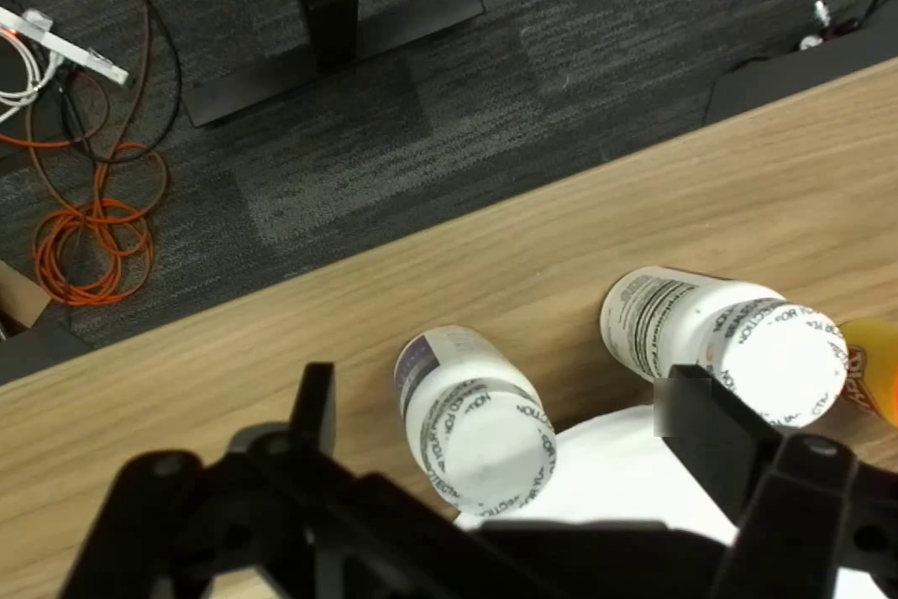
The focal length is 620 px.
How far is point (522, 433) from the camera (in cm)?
18.2
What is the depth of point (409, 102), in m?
1.326
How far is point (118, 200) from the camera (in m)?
1.322
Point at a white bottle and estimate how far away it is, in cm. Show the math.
Location: (680, 318)
Edge pixels: (607, 298), (844, 381)
Apparent span = sqrt((844 - 607)^2 + (381 - 298)^2) = 251 px
Physical span: about 8.8 cm
Distance = focal length * physical span / apparent span = 620 * 8.8 / 251 = 21.7 cm
